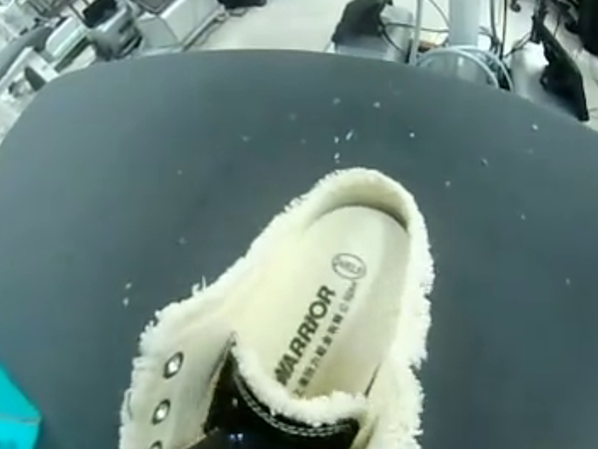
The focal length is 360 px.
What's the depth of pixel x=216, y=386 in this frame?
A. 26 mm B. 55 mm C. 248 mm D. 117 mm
D
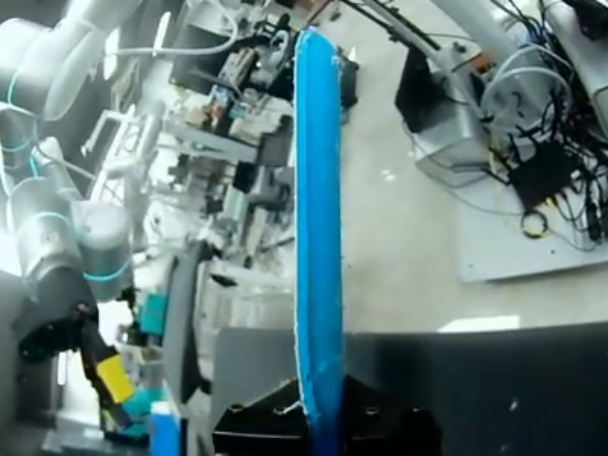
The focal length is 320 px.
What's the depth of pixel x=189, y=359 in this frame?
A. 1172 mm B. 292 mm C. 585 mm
A
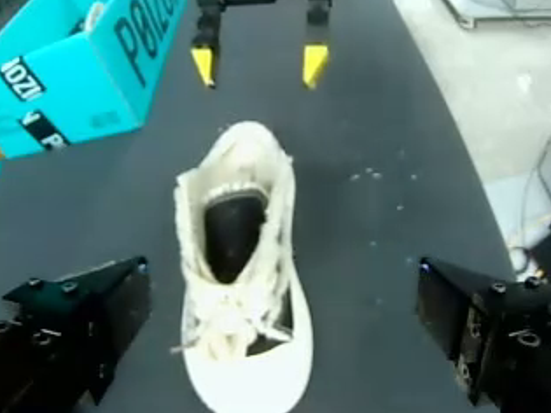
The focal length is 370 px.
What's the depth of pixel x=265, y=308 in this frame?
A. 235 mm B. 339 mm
A
